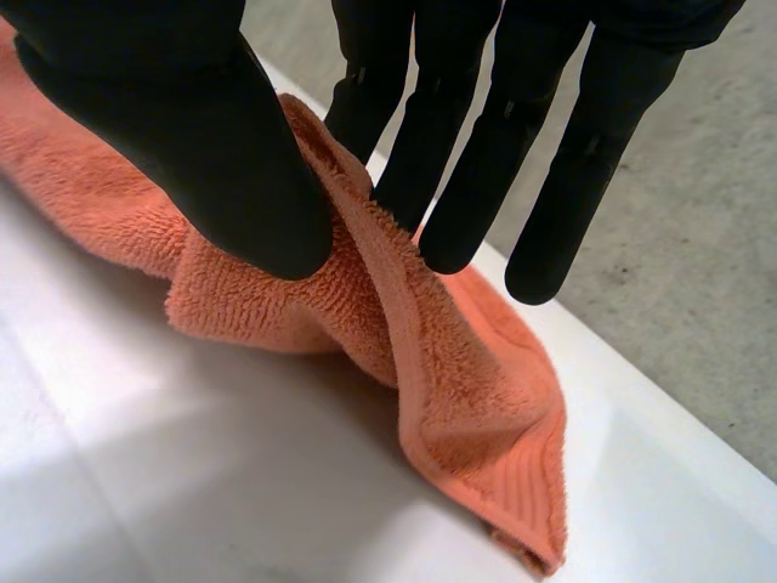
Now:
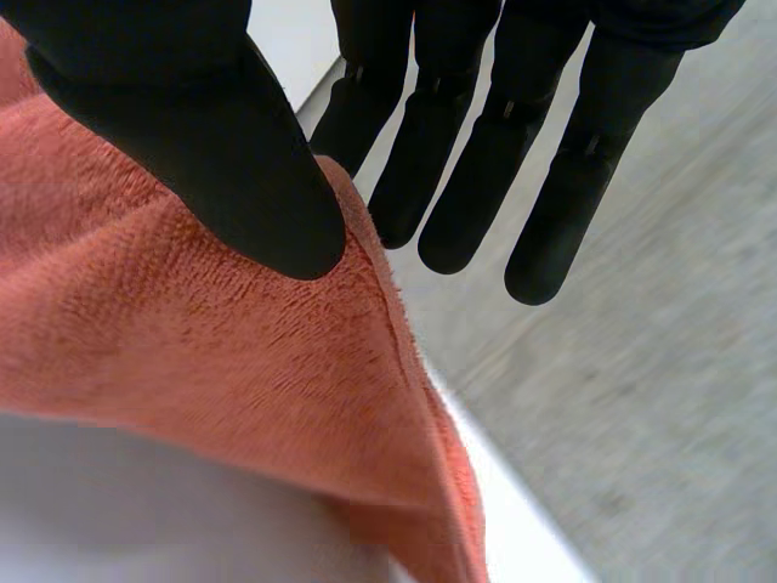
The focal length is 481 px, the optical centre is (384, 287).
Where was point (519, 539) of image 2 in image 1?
[536, 316]
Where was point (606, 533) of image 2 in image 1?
[616, 303]
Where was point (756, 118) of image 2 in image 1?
out of view
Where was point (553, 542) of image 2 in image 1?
[568, 319]
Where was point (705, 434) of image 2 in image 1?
[702, 188]
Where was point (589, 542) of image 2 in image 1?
[601, 315]
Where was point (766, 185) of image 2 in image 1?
out of view
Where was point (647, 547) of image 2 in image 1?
[655, 305]
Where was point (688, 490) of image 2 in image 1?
[689, 244]
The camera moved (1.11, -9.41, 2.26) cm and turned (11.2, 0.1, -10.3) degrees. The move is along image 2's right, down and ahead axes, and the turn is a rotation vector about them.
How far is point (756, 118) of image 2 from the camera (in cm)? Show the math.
Same point in image 1: out of view, so can't triangulate
Depth by eye ≈ 50.9 cm
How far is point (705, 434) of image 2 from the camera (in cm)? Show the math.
Same point in image 1: (702, 188)
Lens distortion: small
With the camera's turn undone = (702, 188) rotated by (-11.2, -0.1, 10.3) degrees = (702, 340)
Parallax in y = 340 - 434 = -94 px
Pixels from centre = 340 - 287 = 53 px
Depth = (focal length × move down - pixels from centre × move ahead) / parallax = (481 × (-9.41) - 53 × 2.26) / (-94) = (-4526.21 - 119.78) / (-94) = -4645.99 / (-94) = 49.4 cm
